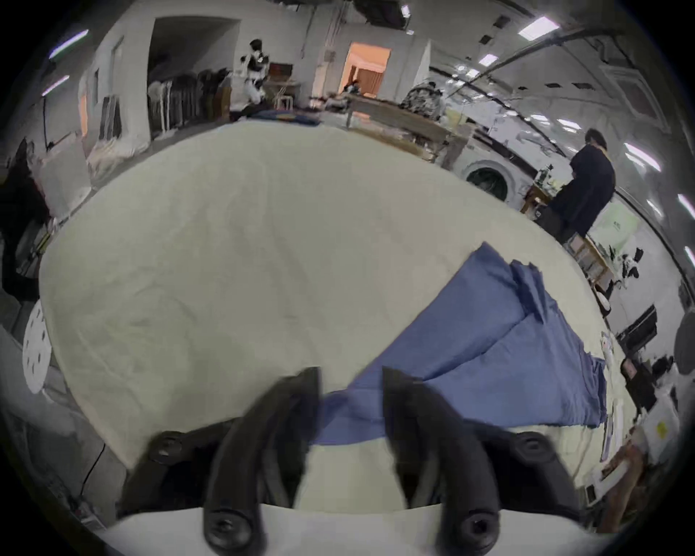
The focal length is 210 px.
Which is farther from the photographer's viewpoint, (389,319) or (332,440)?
(389,319)

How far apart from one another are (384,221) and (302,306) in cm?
21.9

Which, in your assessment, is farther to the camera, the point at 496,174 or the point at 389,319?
the point at 496,174

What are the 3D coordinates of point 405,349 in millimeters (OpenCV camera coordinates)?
(63, 78, 213)

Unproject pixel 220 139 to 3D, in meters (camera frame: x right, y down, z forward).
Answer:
(-0.378, -0.414, 0.442)

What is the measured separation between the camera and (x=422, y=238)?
13.83 inches

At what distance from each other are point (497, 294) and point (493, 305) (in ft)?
0.116

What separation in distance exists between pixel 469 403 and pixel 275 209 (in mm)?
376

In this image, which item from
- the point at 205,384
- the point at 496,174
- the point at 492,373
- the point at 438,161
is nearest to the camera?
the point at 205,384

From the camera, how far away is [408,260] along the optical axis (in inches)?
11.87

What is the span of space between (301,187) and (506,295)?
1.433ft

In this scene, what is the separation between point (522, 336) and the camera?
27.0 centimetres

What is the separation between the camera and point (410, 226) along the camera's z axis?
1.195 ft

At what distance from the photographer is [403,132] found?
1552mm

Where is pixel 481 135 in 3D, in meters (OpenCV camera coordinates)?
(0.870, -0.932, 0.944)

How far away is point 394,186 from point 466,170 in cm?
112.4

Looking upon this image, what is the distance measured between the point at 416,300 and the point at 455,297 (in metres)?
0.073

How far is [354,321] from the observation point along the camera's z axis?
8.59 inches

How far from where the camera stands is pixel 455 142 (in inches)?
47.01

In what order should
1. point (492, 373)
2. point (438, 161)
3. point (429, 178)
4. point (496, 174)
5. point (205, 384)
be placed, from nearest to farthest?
point (205, 384)
point (492, 373)
point (429, 178)
point (496, 174)
point (438, 161)

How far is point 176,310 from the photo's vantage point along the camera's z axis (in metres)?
0.167

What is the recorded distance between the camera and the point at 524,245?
0.520 metres

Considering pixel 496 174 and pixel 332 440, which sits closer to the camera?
pixel 332 440
